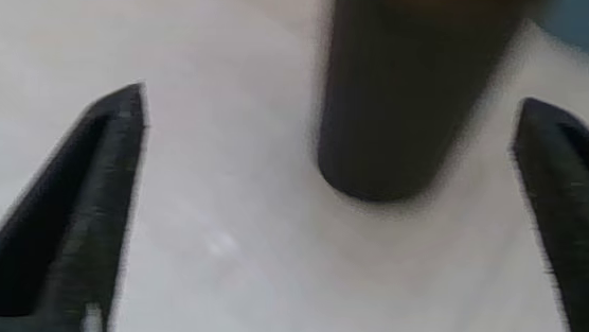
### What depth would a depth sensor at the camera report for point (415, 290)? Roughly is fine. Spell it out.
Thirty centimetres.

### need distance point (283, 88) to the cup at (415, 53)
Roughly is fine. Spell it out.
Thirteen centimetres.

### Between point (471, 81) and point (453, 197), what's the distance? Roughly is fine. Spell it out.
Nine centimetres.

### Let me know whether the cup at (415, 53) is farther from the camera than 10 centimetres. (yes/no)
Yes.

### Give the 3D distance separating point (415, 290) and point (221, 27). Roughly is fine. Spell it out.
Nineteen centimetres.

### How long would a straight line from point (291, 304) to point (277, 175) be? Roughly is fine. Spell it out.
Seven centimetres.

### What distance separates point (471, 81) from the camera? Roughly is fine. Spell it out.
Twenty-five centimetres.

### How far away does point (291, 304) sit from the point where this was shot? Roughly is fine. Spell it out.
Twenty-nine centimetres.

